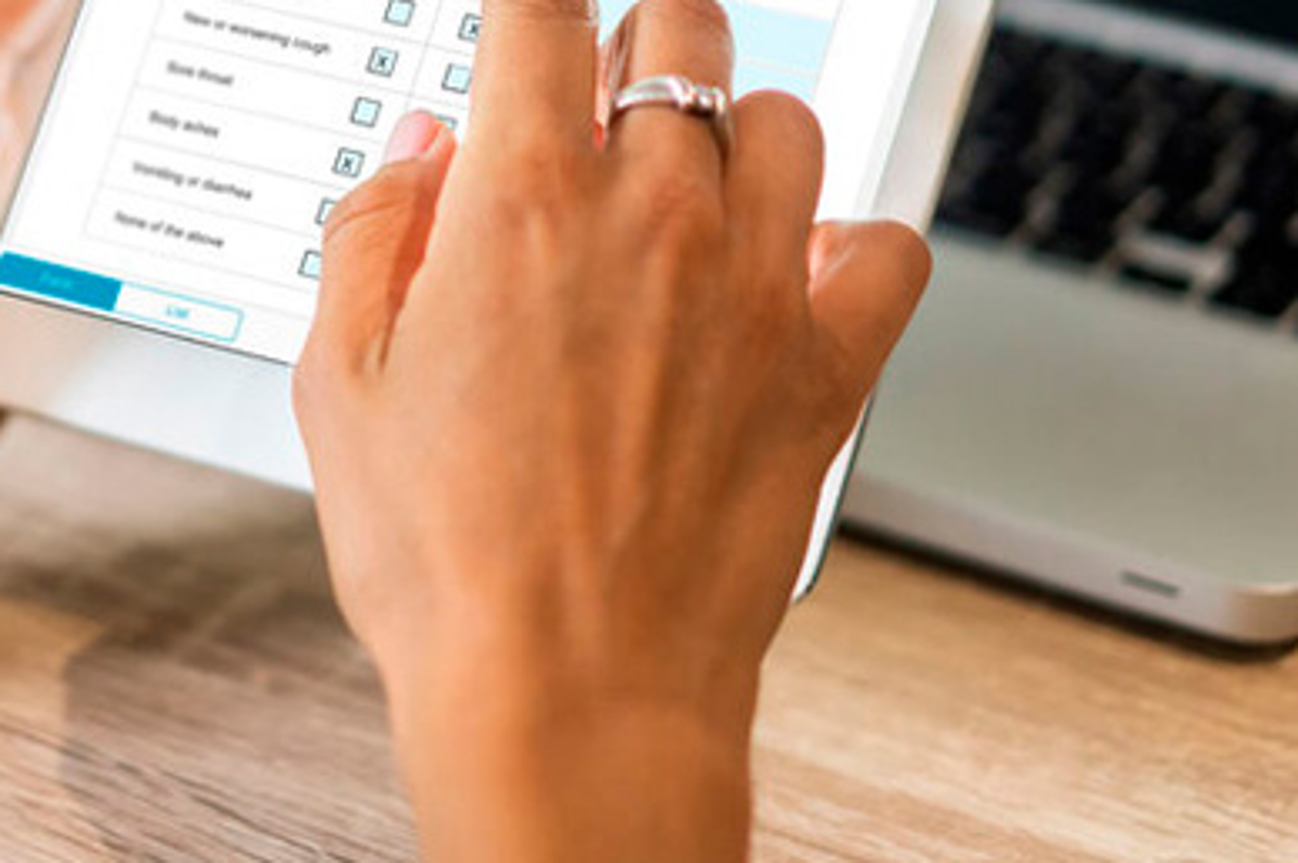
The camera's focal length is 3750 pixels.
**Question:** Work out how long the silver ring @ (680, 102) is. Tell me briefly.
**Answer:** I make the silver ring @ (680, 102) about 18 mm.

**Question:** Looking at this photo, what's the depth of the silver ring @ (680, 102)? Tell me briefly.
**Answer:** Maybe 590 mm.

